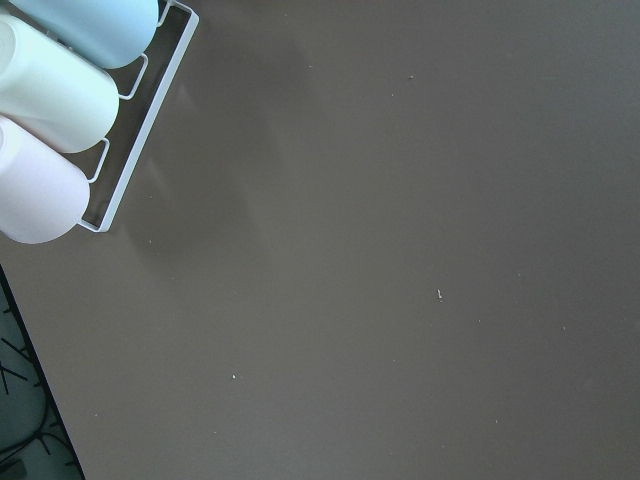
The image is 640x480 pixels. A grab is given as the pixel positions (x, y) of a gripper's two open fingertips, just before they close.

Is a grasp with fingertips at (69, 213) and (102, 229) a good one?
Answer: No

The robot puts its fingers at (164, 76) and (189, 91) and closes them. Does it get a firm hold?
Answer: No

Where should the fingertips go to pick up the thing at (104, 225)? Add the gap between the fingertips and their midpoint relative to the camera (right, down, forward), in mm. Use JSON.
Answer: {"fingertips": [[122, 150], [146, 166]], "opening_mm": 29, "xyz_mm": [-178, -80, 445]}

